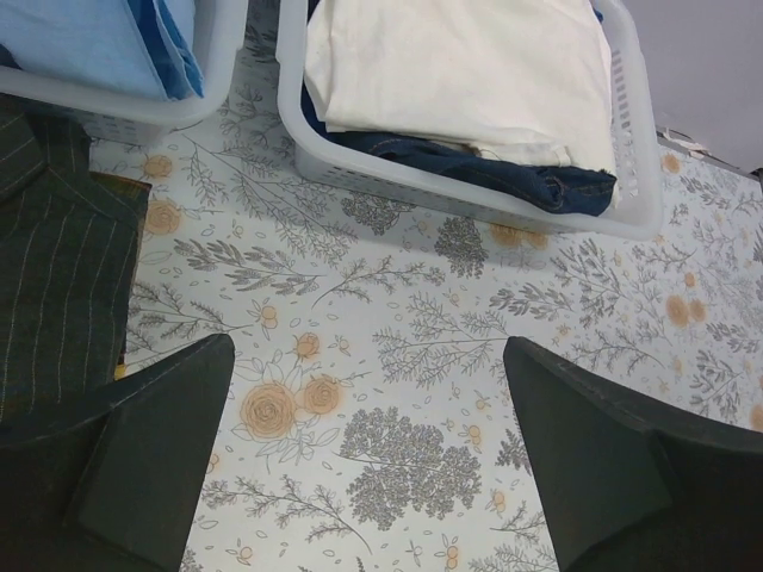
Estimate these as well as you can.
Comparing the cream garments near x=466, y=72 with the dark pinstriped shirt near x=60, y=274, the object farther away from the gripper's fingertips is the cream garments.
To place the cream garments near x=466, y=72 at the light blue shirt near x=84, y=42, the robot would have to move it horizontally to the left in the image.
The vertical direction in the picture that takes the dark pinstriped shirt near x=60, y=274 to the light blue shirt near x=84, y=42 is up.
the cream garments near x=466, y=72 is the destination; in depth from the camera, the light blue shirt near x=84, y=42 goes farther
